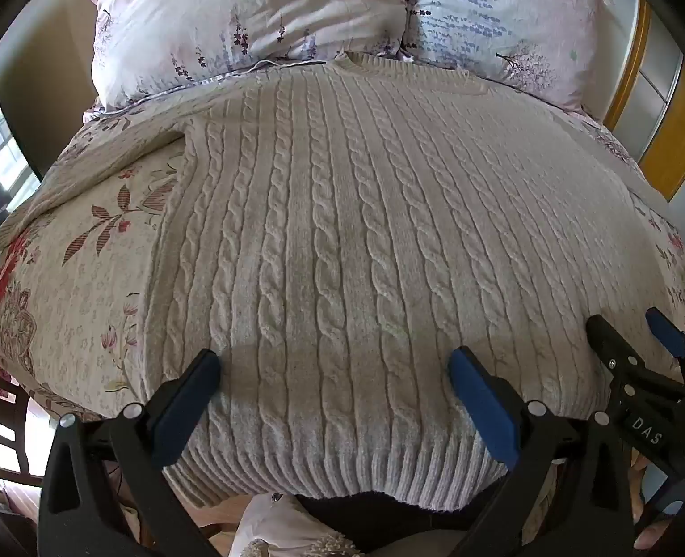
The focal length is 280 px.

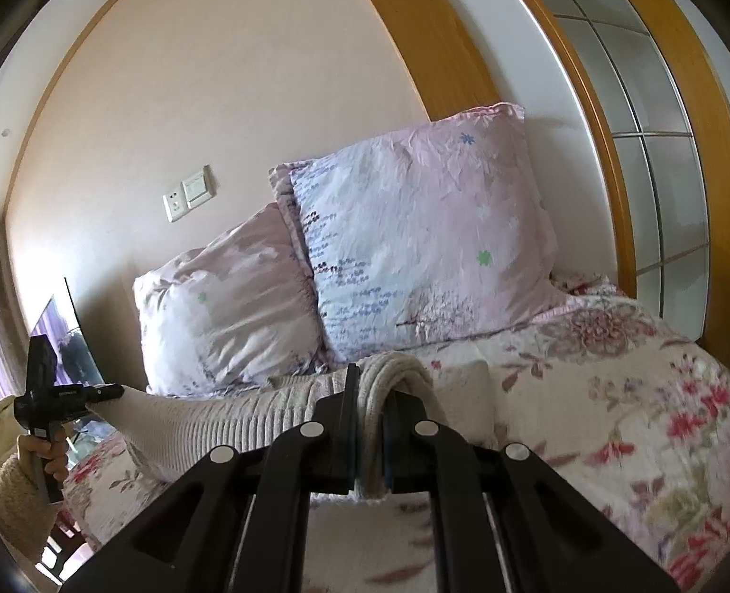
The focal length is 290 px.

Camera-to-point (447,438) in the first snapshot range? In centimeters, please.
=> Around 9.1 cm.
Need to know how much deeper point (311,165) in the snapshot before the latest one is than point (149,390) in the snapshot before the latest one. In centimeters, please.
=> By about 7.5 cm.
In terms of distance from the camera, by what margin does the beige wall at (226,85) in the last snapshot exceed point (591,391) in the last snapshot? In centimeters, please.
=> The beige wall at (226,85) in the last snapshot is 28.1 cm farther back.
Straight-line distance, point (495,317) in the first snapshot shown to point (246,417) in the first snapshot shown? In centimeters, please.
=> approx 11.9 cm
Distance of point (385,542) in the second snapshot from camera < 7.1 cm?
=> No.
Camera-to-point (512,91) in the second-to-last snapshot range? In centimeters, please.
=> 32.8 cm or so.
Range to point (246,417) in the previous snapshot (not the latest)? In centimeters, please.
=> That's 9.5 cm.
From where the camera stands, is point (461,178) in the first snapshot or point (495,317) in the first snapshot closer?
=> Point (495,317) in the first snapshot, it seems.
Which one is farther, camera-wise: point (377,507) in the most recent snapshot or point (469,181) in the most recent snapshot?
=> Looks like point (469,181) in the most recent snapshot.
